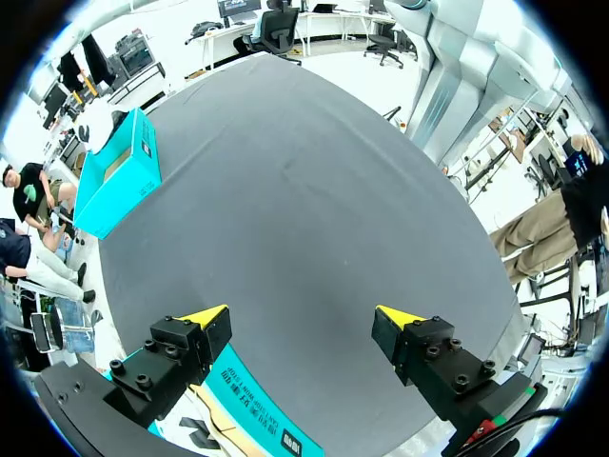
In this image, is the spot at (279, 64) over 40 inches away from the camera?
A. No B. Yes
A
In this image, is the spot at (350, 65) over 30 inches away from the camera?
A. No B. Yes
B
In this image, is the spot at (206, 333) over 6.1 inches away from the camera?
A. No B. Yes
A
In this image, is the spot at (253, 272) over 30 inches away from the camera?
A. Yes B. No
B
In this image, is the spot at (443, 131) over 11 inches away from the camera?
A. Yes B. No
A
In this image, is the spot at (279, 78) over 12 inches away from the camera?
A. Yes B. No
A
